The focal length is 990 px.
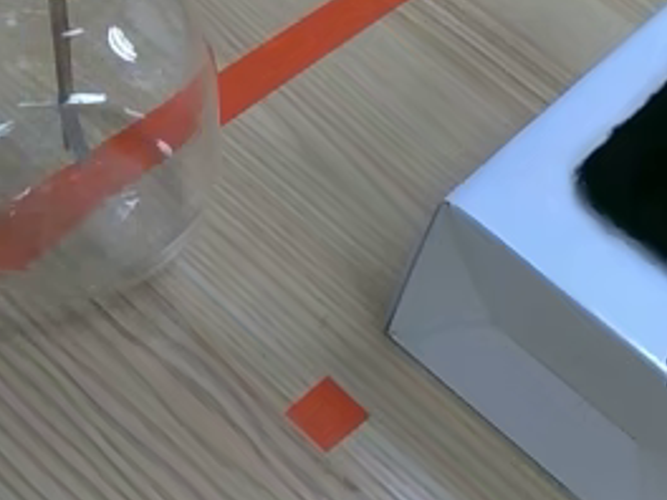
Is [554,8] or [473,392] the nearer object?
[473,392]

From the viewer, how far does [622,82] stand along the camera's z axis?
12.10 inches

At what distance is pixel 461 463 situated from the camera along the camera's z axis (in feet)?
1.02

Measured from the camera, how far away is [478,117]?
0.40 meters

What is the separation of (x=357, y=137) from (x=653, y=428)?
0.544ft

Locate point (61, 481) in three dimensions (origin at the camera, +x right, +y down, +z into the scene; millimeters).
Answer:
(-79, 68, 288)

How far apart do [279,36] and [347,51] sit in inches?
1.10

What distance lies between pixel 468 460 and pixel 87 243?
0.14 metres

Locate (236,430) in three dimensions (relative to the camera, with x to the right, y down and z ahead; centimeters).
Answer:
(-3.0, 5.6, 30.6)

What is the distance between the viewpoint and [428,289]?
302mm

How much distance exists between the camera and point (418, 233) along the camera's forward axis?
35.9 centimetres

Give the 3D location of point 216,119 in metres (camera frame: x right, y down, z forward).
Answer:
(-0.036, -0.040, 0.310)

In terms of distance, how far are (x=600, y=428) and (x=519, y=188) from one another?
73 millimetres

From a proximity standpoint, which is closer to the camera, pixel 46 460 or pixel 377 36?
pixel 46 460

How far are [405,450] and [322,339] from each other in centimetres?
4.6

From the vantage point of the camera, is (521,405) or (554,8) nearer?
(521,405)

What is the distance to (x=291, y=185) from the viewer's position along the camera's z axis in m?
0.36

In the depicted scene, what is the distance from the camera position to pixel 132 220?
29.3 cm

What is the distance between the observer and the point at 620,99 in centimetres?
30.3

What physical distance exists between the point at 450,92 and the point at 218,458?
0.18m

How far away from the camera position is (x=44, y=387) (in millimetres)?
303
